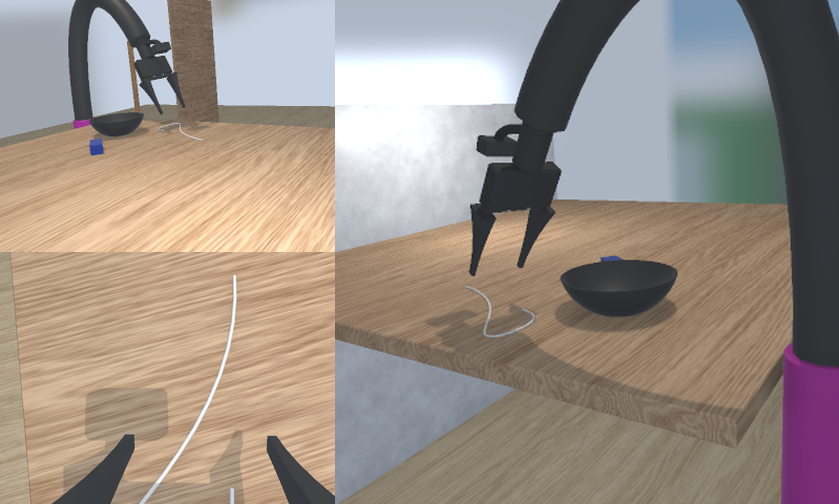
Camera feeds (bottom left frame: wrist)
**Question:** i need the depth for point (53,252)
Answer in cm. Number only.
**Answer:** 32.0

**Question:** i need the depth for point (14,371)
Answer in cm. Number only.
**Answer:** 108.1

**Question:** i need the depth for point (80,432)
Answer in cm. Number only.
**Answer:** 25.6

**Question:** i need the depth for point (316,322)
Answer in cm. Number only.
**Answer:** 24.4

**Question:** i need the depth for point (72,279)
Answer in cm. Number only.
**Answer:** 30.6

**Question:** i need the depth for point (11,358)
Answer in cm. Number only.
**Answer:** 109.9

